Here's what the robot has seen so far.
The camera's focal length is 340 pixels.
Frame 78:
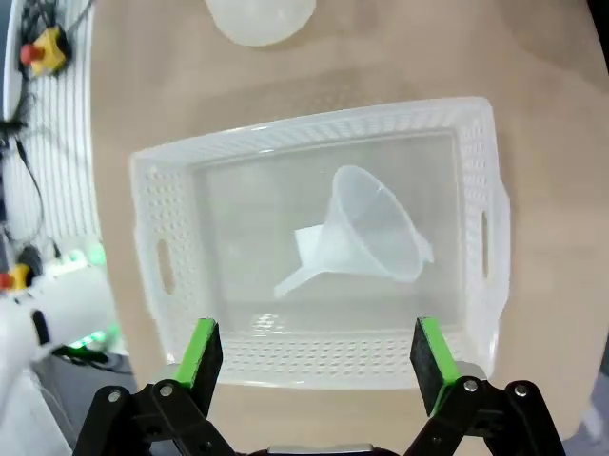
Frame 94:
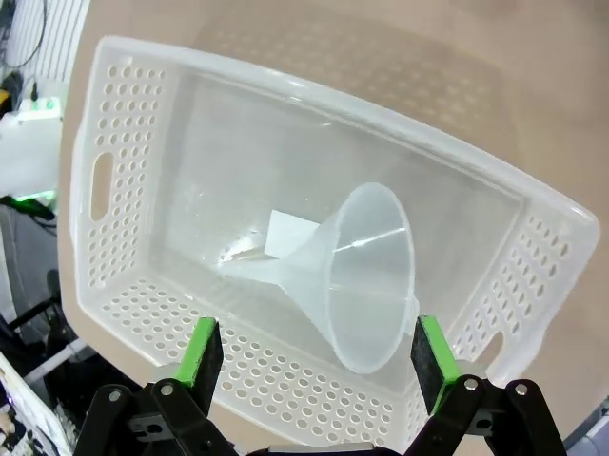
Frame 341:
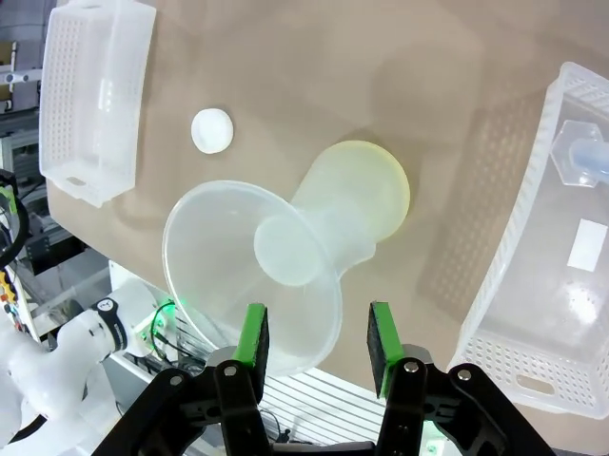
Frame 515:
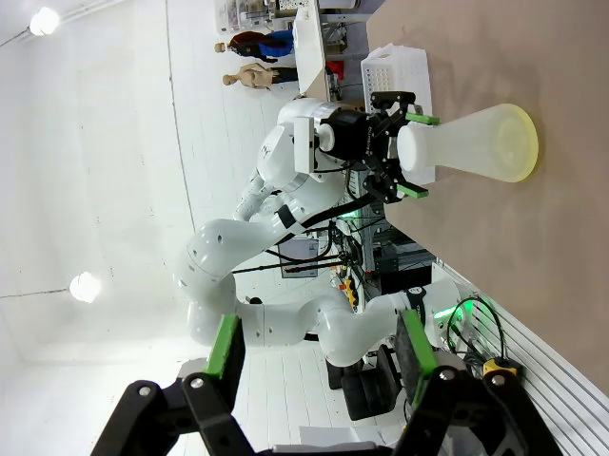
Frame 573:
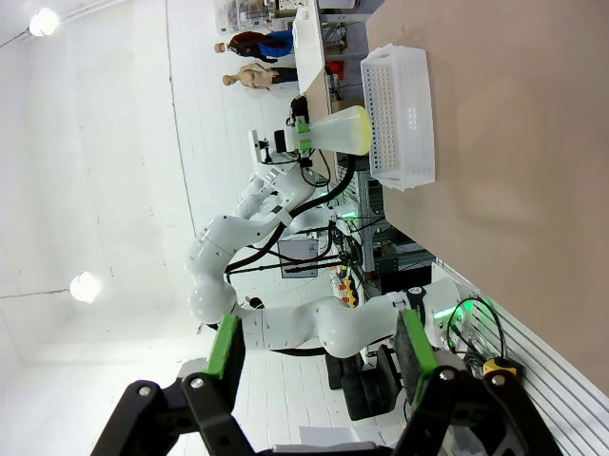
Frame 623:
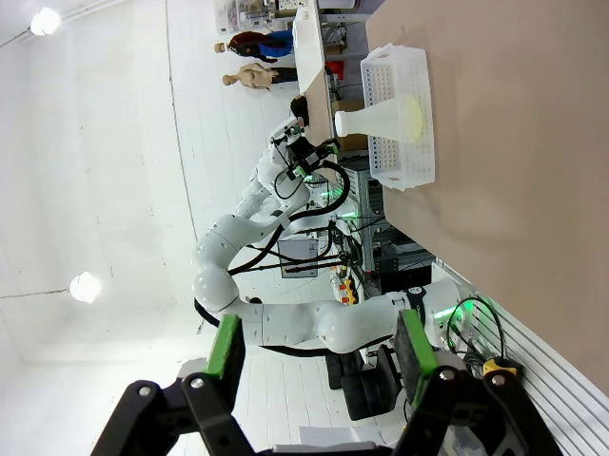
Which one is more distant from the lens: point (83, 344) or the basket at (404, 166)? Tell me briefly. Point (83, 344) sits farther back.
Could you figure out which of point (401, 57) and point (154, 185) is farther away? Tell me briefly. Point (154, 185), it's more distant.
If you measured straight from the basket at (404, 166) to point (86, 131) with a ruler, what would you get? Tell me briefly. Estimated: 435.8 centimetres.
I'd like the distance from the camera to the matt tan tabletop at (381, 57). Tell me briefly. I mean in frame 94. 18.9 centimetres.
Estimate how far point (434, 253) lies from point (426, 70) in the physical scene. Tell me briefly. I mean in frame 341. That's roughly 17.9 centimetres.
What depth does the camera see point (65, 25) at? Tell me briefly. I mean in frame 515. Close to 294.0 centimetres.
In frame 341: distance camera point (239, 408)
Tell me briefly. The camera is 8.4 centimetres from point (239, 408).
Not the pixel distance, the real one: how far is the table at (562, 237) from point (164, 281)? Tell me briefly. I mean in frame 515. ~446.3 centimetres
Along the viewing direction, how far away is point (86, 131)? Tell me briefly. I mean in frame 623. I'd say 361.6 centimetres.
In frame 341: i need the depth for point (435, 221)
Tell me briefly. Its depth is about 32.2 centimetres.
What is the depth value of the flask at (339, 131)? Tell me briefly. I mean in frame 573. It's roughly 65.9 centimetres from the lens.
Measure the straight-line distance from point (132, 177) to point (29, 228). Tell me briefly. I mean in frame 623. Roughly 180.8 centimetres.
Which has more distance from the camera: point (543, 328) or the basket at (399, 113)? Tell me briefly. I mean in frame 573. The basket at (399, 113) is deeper.
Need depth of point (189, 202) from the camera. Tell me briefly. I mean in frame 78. About 34.3 centimetres from the camera.
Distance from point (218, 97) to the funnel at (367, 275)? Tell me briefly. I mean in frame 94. Roughly 16.4 centimetres in a straight line.
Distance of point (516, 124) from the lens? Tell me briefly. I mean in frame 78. 25.9 centimetres or so.
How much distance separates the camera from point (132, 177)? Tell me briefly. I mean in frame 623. 392.8 centimetres.
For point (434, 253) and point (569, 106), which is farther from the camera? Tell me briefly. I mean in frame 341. The more distant is point (434, 253).
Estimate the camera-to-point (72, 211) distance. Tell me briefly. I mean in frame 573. It's 383.2 centimetres away.
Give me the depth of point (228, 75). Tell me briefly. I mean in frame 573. Its depth is about 375.4 centimetres.
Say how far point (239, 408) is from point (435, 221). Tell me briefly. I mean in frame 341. roughly 28.4 centimetres
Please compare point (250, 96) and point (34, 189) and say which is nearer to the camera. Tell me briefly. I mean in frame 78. Looks like point (250, 96).
